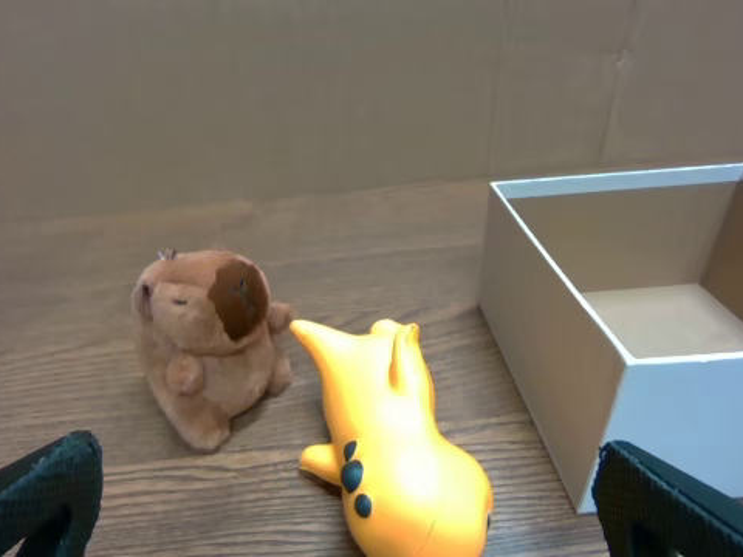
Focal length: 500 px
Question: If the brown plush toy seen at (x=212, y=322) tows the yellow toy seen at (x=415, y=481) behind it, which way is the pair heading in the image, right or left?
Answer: left

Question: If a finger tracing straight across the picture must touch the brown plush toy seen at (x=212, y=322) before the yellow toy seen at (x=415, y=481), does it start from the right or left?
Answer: left

